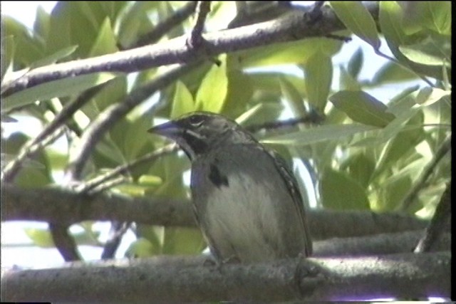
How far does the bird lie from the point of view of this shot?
617 millimeters

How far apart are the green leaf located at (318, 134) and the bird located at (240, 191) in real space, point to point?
103 millimeters

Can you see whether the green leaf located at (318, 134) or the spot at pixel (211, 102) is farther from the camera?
The spot at pixel (211, 102)

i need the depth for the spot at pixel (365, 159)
635 millimeters

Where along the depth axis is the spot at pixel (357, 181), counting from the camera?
631 millimeters

